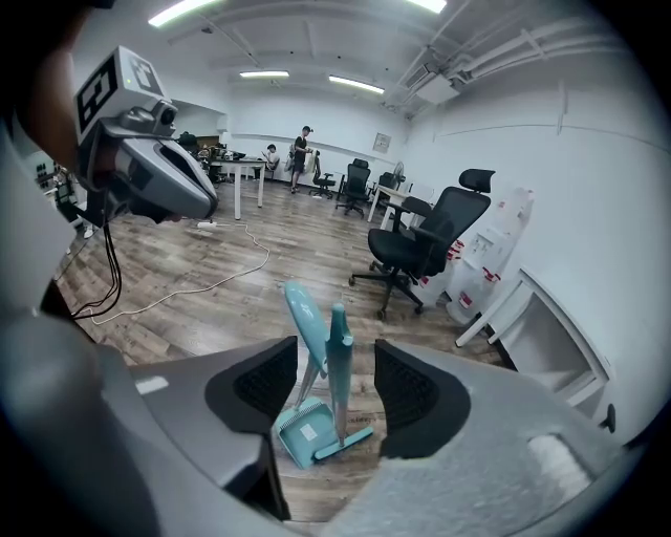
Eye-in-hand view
**Question:** Camera-to-teal broom range, in m? A rough figure will do. Not visible? Then just say "None".
**Answer:** 0.1

**Question:** What is the depth value of the surface at x=285, y=240, in m? A rough figure will do.
**Answer:** 1.7

